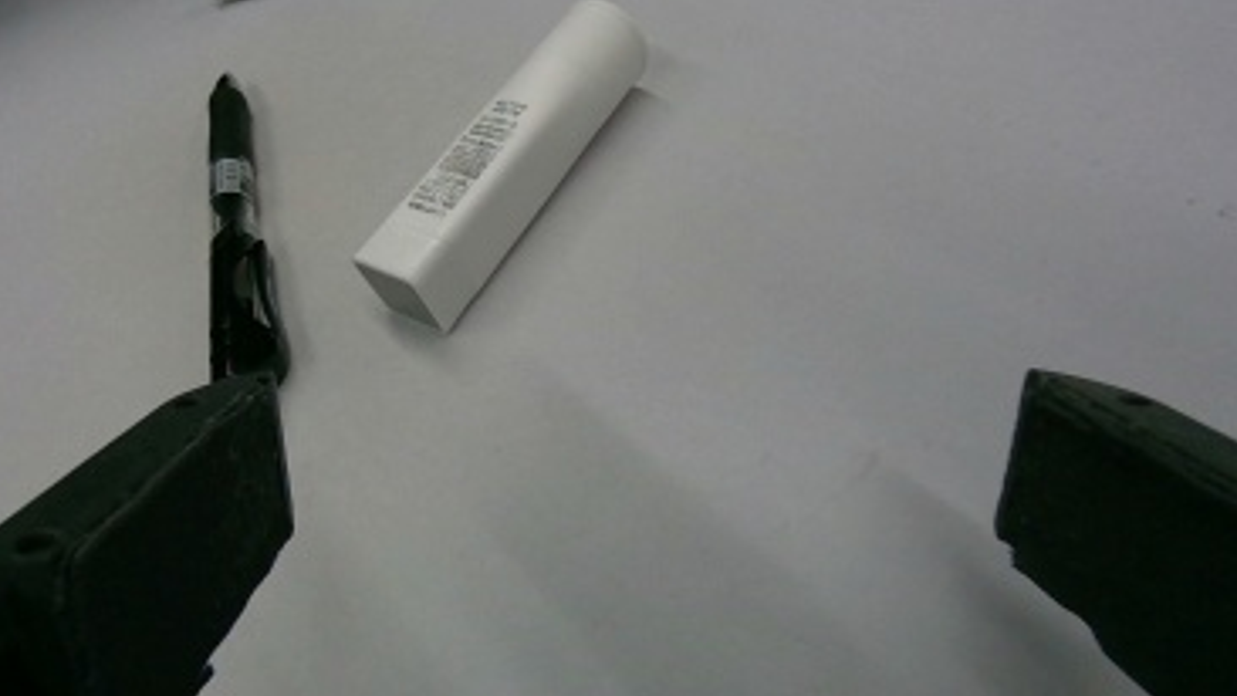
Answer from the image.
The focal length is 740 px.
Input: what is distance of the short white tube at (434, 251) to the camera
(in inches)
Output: 5.9 inches
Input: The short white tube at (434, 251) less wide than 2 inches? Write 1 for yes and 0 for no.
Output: 1
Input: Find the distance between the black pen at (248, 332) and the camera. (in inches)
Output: 6.4 inches
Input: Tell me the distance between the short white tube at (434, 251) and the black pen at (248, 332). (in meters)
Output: 0.049 meters
